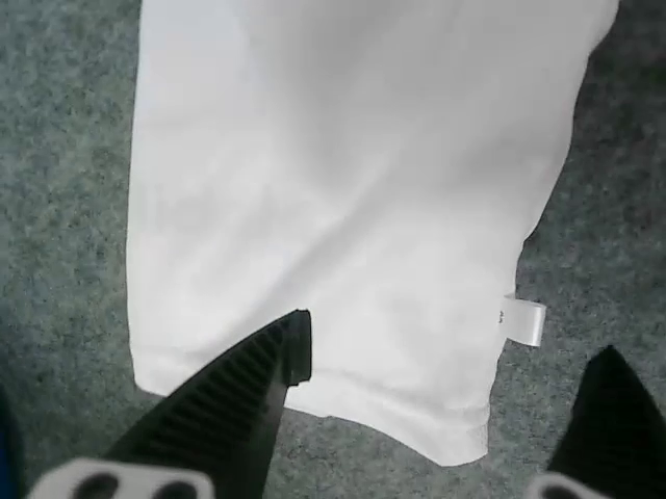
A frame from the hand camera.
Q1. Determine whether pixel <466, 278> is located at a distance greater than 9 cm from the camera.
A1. Yes.

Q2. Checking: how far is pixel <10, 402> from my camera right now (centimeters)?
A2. 24.0

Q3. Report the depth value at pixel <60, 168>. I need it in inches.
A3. 7.6

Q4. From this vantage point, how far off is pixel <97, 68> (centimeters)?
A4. 17.8

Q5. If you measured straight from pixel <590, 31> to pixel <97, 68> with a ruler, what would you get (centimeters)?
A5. 17.4

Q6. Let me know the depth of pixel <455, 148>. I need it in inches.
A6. 6.5

